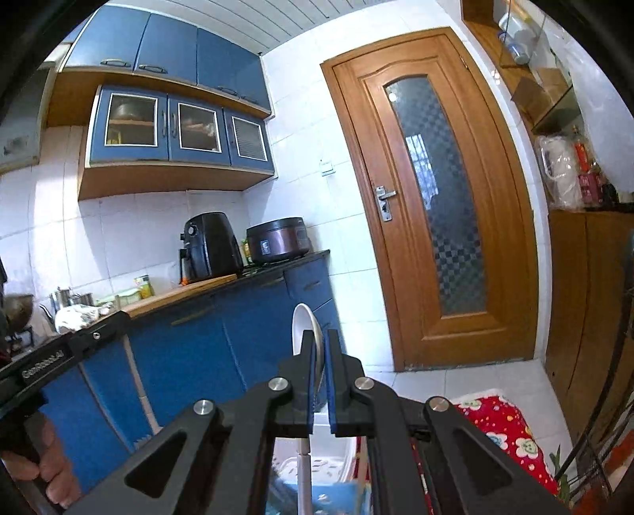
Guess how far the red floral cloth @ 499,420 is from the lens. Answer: 219 millimetres.
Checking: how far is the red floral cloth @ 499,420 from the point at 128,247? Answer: 1342 millimetres.
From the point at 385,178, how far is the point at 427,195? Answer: 229 millimetres.
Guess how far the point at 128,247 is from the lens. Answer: 868 millimetres.
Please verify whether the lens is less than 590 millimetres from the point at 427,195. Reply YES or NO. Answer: NO.
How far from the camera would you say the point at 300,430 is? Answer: 68 millimetres.
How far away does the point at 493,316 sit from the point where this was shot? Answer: 1007 millimetres.
